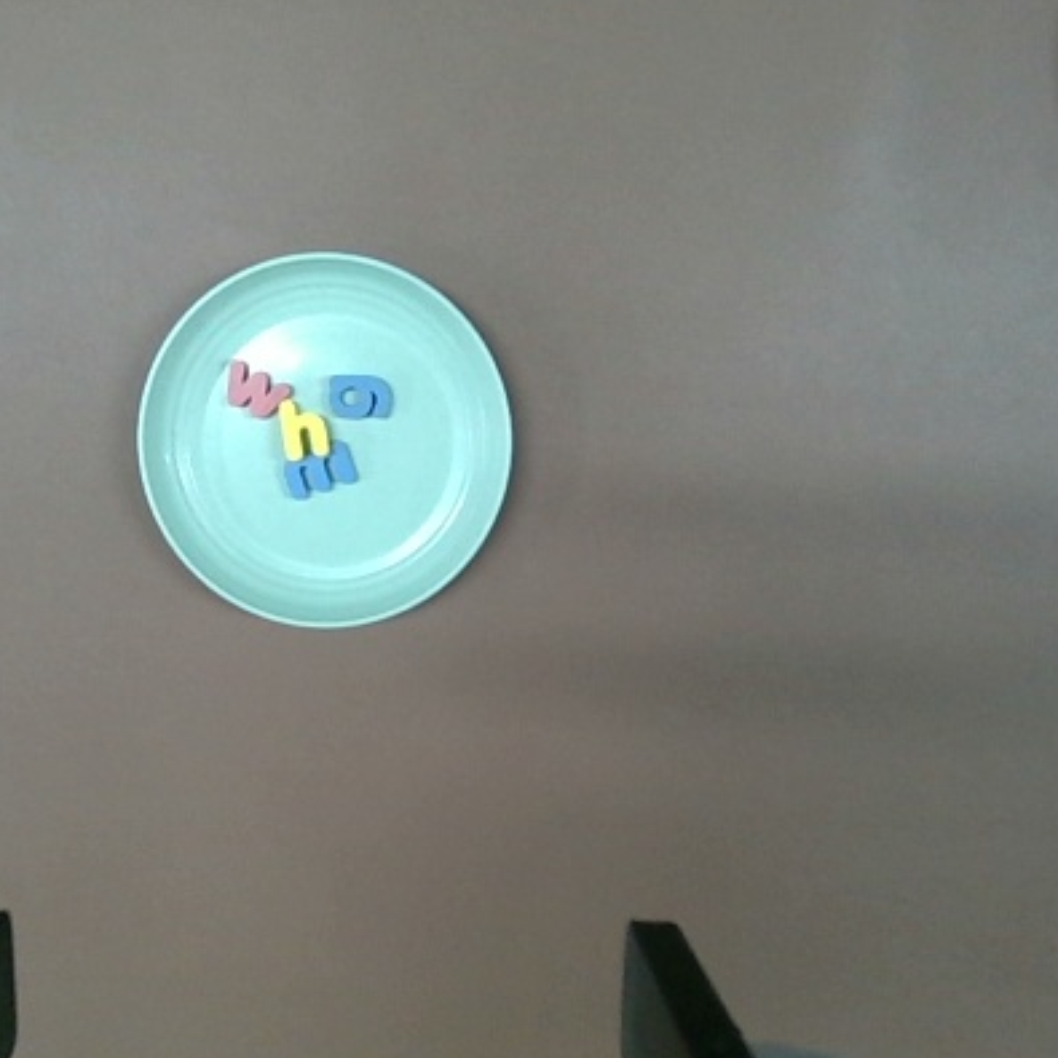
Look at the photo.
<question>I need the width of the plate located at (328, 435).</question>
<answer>I'd estimate 0.199 meters.</answer>
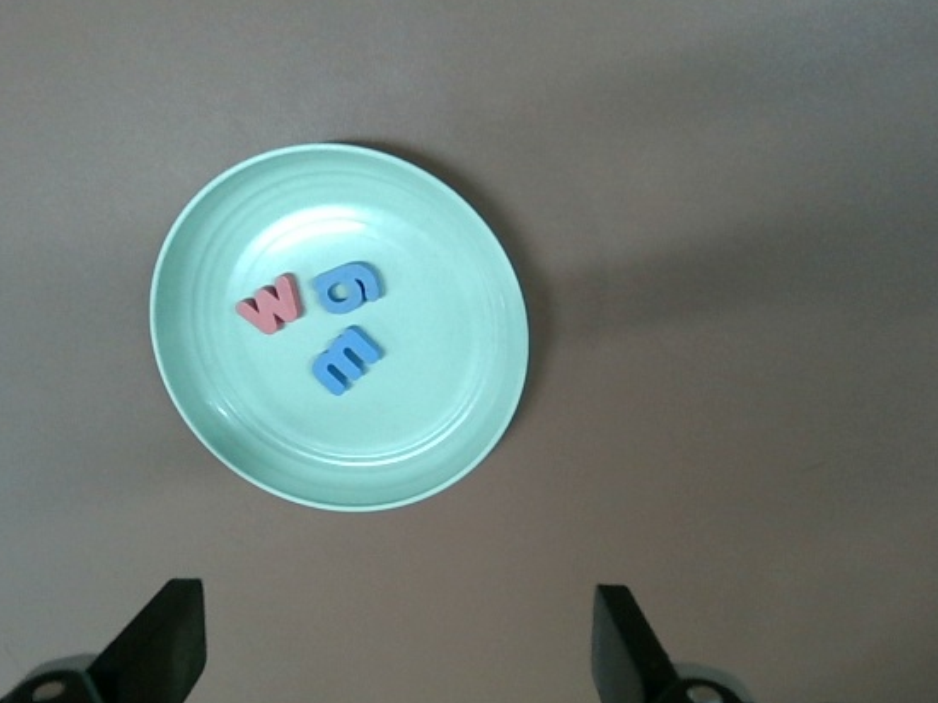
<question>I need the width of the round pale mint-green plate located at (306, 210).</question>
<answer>I'd estimate 0.197 meters.</answer>
